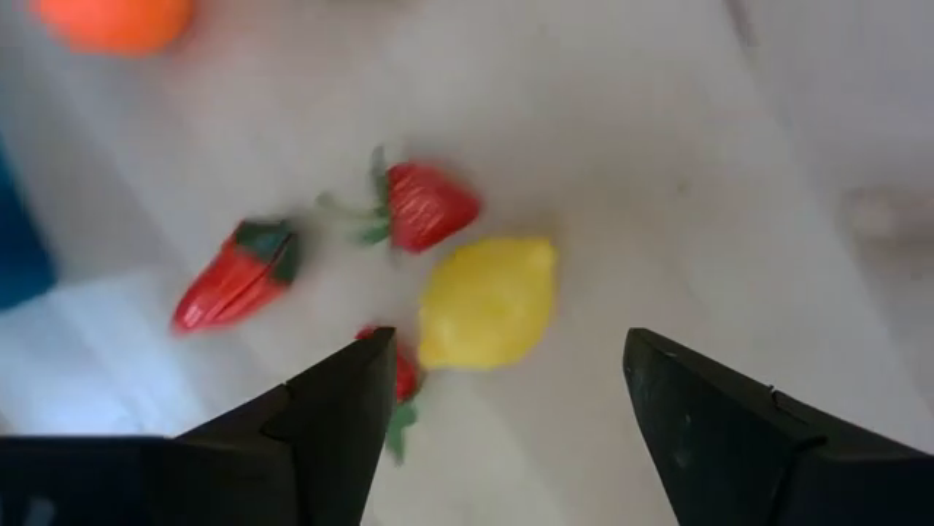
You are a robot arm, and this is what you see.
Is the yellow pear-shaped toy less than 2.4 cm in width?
No.

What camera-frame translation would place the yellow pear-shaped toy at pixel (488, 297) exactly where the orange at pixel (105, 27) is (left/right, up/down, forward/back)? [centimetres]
left 12.6, up 8.9, forward 0.5

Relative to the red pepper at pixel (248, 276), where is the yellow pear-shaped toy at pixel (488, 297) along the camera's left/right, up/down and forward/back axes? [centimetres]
right 8.9, down 0.6, back 2.8

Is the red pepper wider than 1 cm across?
Yes.

